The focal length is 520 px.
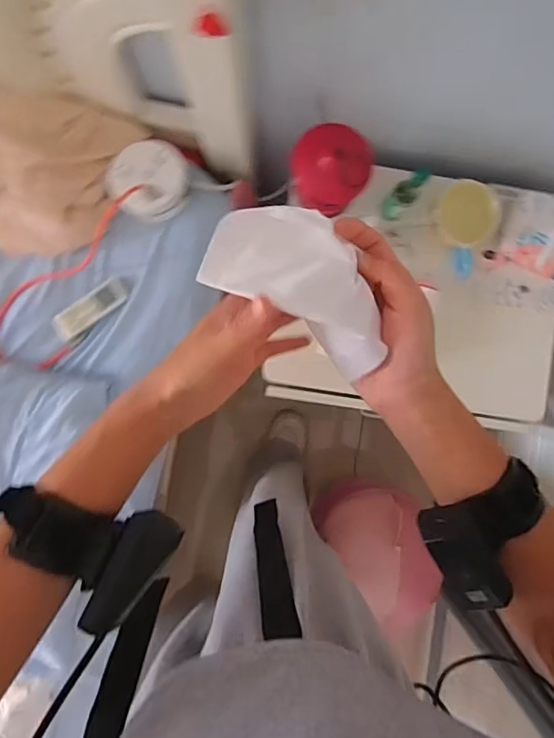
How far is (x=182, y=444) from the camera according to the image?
1709mm

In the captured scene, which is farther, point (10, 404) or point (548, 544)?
point (10, 404)

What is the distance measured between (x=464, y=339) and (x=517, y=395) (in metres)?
0.129

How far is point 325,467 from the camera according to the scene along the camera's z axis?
1341 mm

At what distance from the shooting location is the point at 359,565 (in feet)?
3.158

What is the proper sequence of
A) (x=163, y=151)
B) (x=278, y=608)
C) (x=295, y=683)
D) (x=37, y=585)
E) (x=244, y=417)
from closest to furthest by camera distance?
(x=295, y=683), (x=37, y=585), (x=278, y=608), (x=163, y=151), (x=244, y=417)

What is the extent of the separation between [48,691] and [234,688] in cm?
70.5

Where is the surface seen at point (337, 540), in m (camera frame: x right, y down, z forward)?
(0.113, 0.311, 0.979)

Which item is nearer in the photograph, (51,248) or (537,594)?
(537,594)

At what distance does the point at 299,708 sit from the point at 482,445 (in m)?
0.181

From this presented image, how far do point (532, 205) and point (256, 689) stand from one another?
0.769 meters

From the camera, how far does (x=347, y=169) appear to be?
2.168 ft

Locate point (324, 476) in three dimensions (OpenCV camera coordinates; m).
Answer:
(0.121, 0.262, 1.311)

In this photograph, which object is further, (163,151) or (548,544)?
(163,151)

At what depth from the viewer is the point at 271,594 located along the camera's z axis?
51.1cm

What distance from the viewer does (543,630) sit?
35.2 centimetres

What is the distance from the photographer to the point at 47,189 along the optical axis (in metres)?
0.747

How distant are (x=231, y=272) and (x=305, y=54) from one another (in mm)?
538

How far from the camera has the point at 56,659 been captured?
0.836 metres

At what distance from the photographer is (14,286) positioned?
0.831 metres

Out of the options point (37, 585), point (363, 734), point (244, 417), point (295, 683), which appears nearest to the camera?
point (363, 734)

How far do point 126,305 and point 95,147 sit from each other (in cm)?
24.1

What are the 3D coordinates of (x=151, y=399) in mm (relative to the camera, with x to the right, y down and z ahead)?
(-77, 18, 328)
